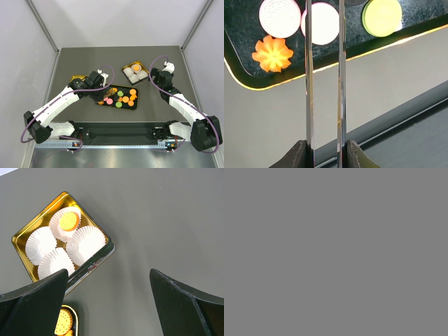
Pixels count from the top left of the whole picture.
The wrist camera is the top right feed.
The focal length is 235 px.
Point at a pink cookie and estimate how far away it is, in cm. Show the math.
Pixel: (280, 15)
Endpoints: (259, 15), (301, 15)
Size in the image = 301 - 259 = 42 px
Actual size: about 4.5 cm
Distance from the camera = focal length * actual size / size in the image = 235 * 4.5 / 42 = 25.2 cm
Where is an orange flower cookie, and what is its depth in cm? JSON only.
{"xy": [272, 54], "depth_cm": 26.8}
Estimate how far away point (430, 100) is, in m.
0.336
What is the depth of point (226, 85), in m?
0.288
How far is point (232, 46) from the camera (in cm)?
26.6
